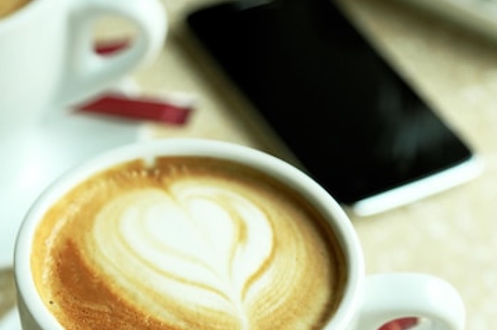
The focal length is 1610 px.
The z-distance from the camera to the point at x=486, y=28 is 0.666 meters.
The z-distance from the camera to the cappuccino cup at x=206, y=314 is 0.427 meters.
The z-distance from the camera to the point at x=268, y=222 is 0.454 meters.
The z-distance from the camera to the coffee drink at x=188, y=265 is 0.440 meters.
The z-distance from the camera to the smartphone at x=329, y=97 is 0.620 meters.
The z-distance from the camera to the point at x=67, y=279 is 0.434 meters.
